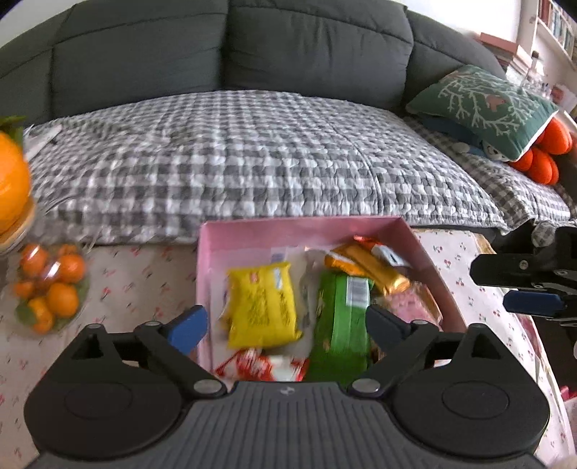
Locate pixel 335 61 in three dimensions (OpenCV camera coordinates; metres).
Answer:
(0.137, -0.510, 0.610)

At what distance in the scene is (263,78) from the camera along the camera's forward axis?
620mm

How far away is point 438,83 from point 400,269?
0.709 meters

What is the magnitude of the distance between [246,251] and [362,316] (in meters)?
0.157

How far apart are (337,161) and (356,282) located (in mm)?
196

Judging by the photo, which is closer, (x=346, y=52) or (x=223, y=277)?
(x=223, y=277)

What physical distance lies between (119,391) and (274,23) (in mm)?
828

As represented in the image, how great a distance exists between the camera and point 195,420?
4.7 centimetres

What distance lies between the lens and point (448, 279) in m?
0.321

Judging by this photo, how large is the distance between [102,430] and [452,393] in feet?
0.266

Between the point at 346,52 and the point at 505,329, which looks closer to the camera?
the point at 505,329

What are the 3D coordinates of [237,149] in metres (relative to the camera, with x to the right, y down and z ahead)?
(-0.067, -0.132, 0.351)

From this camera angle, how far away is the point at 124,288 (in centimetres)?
26.4

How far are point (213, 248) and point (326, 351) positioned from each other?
17.6cm

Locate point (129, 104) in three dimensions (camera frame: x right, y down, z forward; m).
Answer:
(-0.426, -0.383, 0.568)

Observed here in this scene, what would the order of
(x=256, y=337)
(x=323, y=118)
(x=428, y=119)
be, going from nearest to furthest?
(x=256, y=337)
(x=323, y=118)
(x=428, y=119)

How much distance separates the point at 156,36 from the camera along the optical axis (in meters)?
0.516

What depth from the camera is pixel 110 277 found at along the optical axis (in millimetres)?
269

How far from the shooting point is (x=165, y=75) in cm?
57.1

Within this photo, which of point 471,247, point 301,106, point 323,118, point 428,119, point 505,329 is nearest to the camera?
point 505,329

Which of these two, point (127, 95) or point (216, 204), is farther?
point (127, 95)

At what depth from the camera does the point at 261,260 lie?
1.009 ft

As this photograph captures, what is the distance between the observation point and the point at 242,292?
0.753 ft
